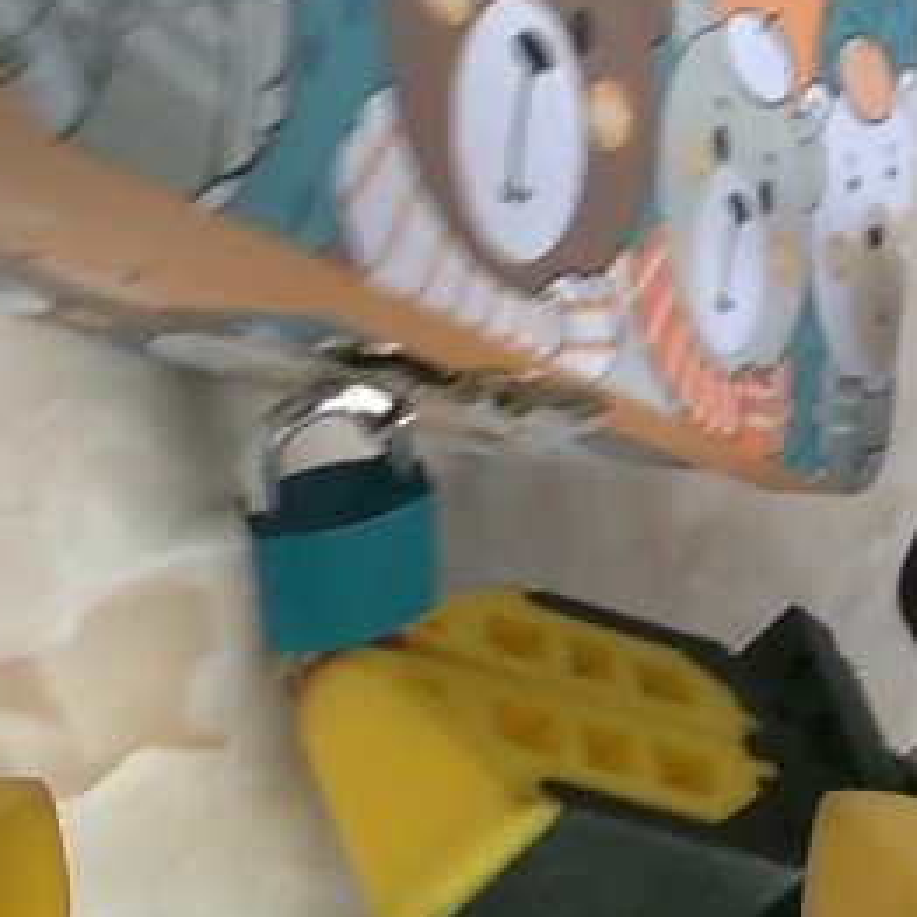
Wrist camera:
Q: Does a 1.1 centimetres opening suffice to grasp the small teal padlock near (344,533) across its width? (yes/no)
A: no
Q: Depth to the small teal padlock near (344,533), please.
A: about 18 centimetres
